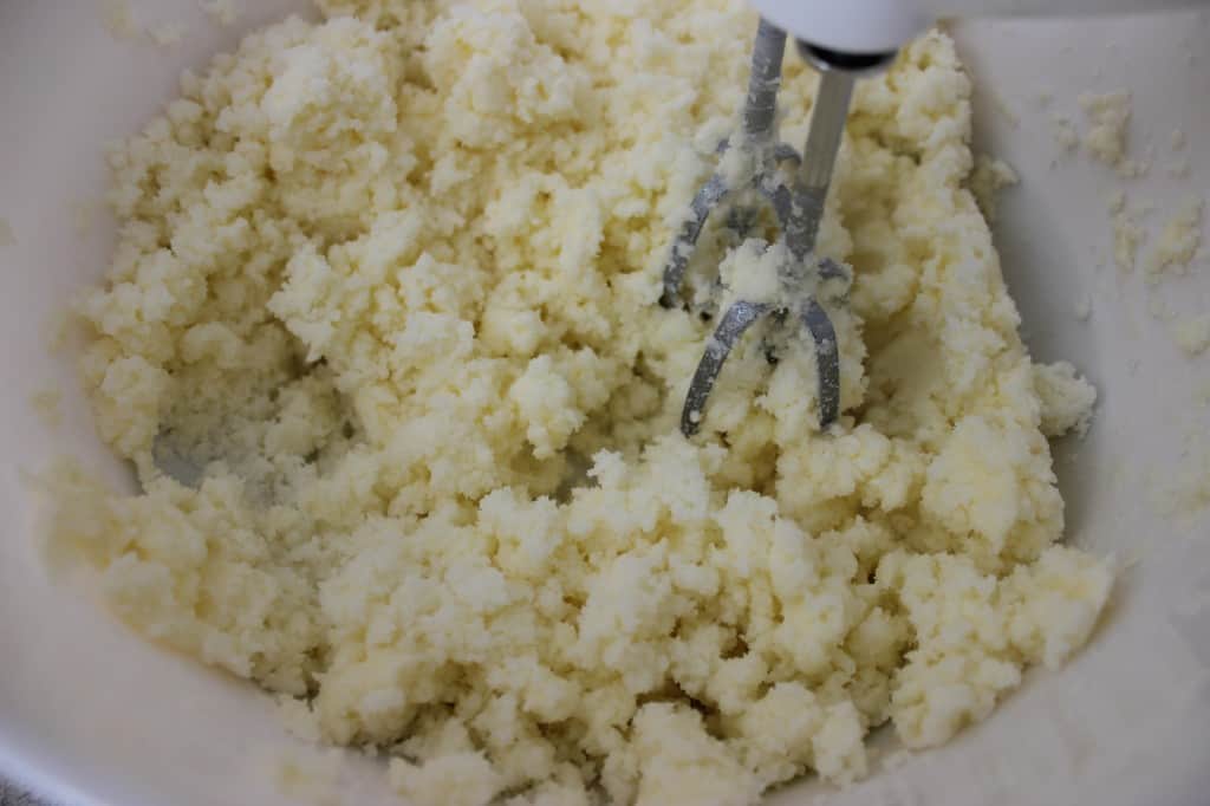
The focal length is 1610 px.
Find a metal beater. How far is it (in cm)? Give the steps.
Pixel: (787, 210)
Edge pixels: (693, 433), (805, 44)
Size in pixels = sqrt((805 - 693)**2 + (433 - 44)**2) = 405 px
Physical size ~ 10.1 cm
Depth = focal length * physical size / size in pixels = 1610 * 10.1 / 405 = 40.2 cm
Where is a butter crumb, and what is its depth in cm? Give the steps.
Pixel: (1176, 241)
Edge pixels: (1153, 284), (1199, 199)
Size in pixels = sqrt((1199 - 1153)**2 + (284 - 199)**2) = 97 px
Physical size ~ 2.5 cm
Depth = focal length * physical size / size in pixels = 1610 * 2.5 / 97 = 41.5 cm
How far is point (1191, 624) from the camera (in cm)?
35.8
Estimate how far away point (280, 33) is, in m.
0.43
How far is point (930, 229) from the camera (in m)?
0.43
